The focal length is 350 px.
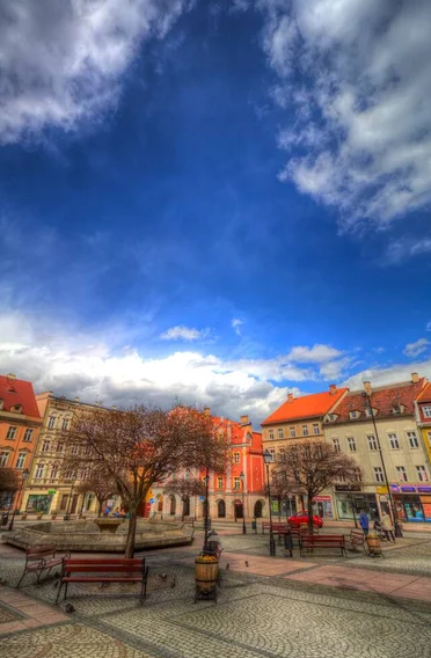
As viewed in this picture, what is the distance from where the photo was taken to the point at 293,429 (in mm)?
51511

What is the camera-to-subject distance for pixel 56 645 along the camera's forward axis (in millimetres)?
6319

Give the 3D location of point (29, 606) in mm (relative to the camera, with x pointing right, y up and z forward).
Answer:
(-4532, -6815, 8569)

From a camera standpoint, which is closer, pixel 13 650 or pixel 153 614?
pixel 13 650

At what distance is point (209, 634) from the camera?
7.08 meters

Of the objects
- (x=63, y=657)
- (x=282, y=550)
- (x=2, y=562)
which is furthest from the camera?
(x=282, y=550)

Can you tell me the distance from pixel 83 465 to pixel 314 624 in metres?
12.6

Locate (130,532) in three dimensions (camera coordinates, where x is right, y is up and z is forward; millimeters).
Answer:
(-3084, -7439, 12698)

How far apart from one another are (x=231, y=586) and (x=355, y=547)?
10.8 meters

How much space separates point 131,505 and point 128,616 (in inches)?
202

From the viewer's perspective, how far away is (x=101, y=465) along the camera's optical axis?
51.8 ft

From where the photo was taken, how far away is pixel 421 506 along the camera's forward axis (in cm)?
3667

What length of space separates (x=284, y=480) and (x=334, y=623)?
22.5 metres

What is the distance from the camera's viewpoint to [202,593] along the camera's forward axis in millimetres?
9433

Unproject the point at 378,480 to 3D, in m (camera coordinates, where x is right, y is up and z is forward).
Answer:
(18.77, -17.69, 40.43)

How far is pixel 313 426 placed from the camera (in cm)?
4925

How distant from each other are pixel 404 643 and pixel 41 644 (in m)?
6.75

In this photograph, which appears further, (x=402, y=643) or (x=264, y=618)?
(x=264, y=618)

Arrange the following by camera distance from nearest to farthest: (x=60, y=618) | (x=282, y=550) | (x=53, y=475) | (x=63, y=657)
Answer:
(x=63, y=657), (x=60, y=618), (x=282, y=550), (x=53, y=475)

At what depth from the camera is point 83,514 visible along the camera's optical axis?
49.8 metres

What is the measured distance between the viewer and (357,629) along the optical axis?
290 inches

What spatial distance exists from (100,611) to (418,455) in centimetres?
3962

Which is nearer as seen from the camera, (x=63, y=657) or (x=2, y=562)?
(x=63, y=657)
